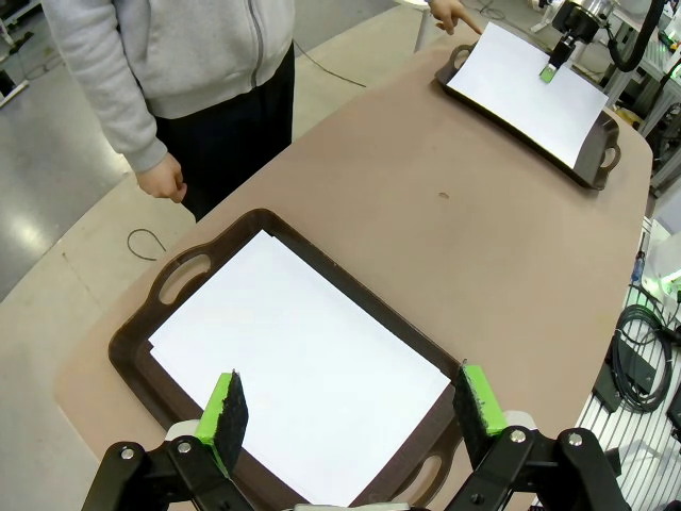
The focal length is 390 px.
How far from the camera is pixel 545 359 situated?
0.465m

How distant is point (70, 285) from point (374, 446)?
1.527m

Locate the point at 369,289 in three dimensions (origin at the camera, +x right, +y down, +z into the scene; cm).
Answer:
(4.1, 4.3, 49.5)

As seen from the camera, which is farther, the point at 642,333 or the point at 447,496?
the point at 642,333

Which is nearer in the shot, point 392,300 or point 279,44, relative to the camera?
point 392,300

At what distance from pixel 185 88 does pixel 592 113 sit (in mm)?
766

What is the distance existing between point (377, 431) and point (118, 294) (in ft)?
4.388

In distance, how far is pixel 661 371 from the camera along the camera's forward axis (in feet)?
1.965

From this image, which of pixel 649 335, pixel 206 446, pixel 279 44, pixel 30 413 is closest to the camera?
pixel 206 446

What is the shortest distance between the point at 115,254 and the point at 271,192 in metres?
1.235

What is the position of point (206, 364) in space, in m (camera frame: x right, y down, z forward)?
(-0.157, 0.131, 0.430)

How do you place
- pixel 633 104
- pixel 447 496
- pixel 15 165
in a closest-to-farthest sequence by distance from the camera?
1. pixel 447 496
2. pixel 15 165
3. pixel 633 104

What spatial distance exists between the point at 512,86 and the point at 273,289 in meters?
0.608

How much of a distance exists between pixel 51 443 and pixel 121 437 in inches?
47.42

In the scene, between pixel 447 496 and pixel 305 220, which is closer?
pixel 447 496

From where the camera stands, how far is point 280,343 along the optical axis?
0.450 m

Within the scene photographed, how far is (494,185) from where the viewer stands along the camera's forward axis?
0.591 m

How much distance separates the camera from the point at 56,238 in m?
1.459

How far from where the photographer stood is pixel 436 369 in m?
0.447

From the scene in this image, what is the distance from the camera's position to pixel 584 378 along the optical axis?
1.490 ft

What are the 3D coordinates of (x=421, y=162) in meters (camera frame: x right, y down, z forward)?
(0.135, -0.150, 0.598)

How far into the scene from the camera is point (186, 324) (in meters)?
0.451

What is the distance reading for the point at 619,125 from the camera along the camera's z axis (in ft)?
2.389
